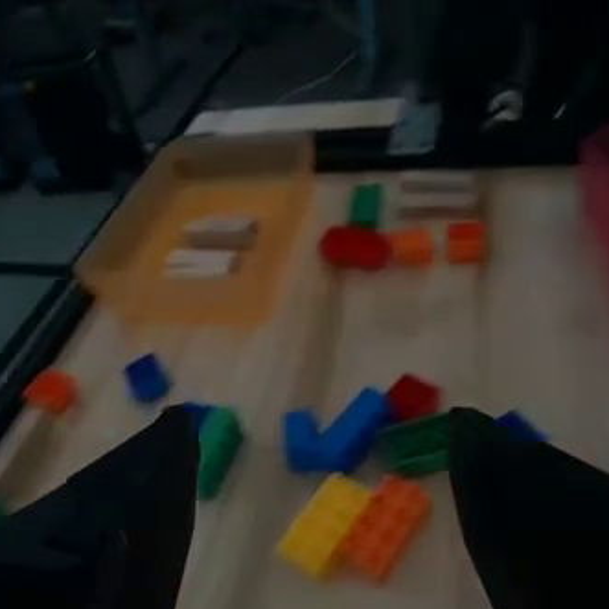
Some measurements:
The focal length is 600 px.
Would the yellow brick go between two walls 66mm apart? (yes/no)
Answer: yes
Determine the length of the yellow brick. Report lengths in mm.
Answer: 66mm
